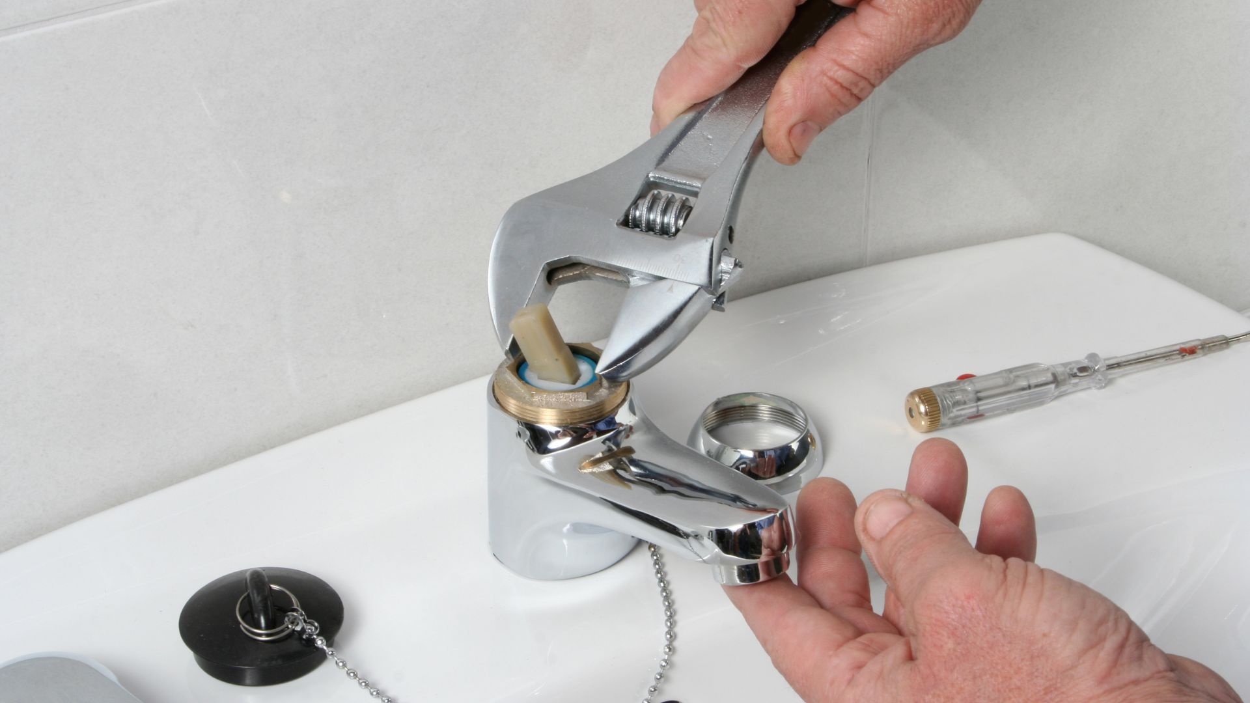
Who's farther from the camera here, the brass threaded ring or the transparent screwdriver handle located at (1014, 389)? Measured from the camera, the farther of the brass threaded ring and the transparent screwdriver handle located at (1014, 389) is the transparent screwdriver handle.
Please determine whether the spot at (317, 179) is closer to the camera than the spot at (670, 509). No
Tell me how far into the scene the faucet body sits, measured from the camera. Report lengths in inches. From the viewpoint of this photo, the faucet body is 16.8in away.
From this vantage point, how far off is the wrench jaw located at (610, 255)? Report lengths in inches. The distance from the camera to the wrench jaw located at (610, 255) is 17.3in.
